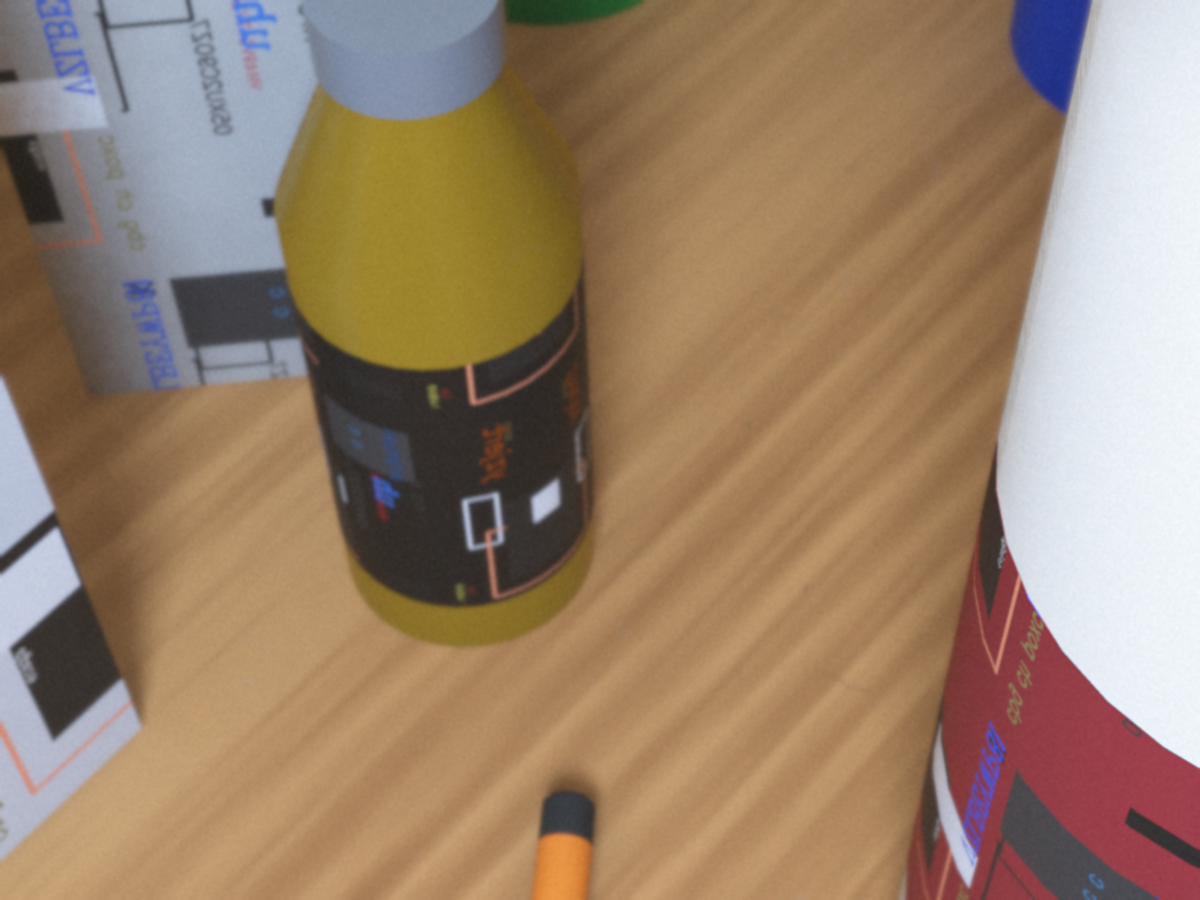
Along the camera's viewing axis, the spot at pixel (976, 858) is 292 millimeters out.
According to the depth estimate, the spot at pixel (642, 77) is 515 millimeters from the camera.
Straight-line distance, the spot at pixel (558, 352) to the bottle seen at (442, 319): 30 millimeters.
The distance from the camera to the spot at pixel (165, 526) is 440 millimeters.
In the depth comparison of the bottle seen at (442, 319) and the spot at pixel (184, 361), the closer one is the bottle seen at (442, 319).
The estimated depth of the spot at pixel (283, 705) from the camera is 415 millimeters.
